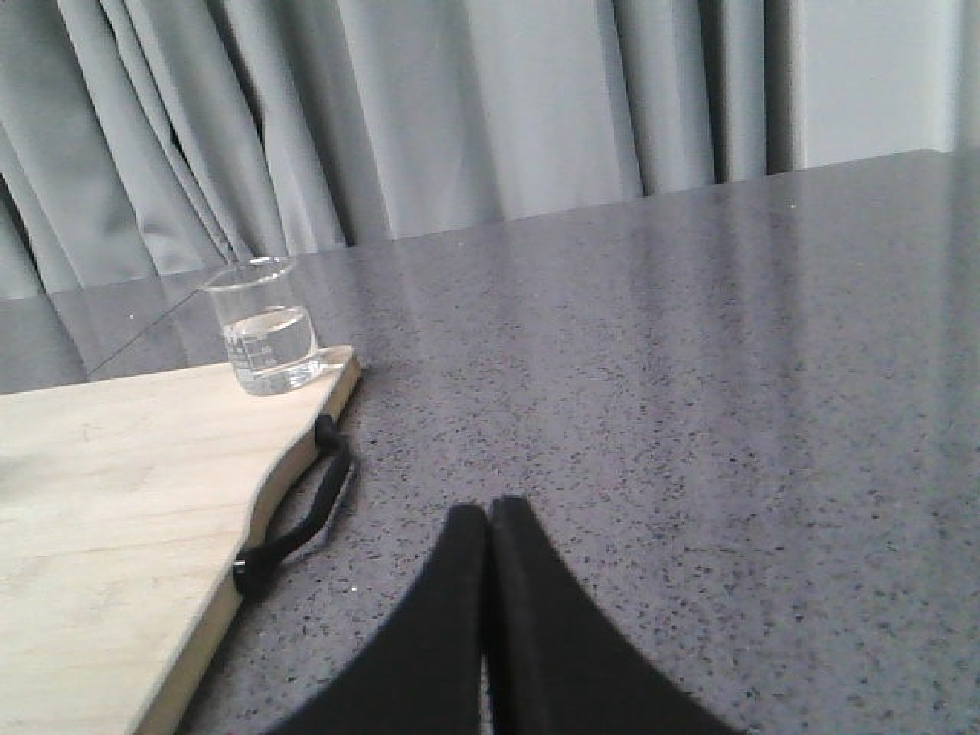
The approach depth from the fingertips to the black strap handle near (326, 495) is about 15.5 centimetres.
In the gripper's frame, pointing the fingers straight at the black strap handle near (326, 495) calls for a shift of 6.4 centimetres left and 8.4 centimetres down.
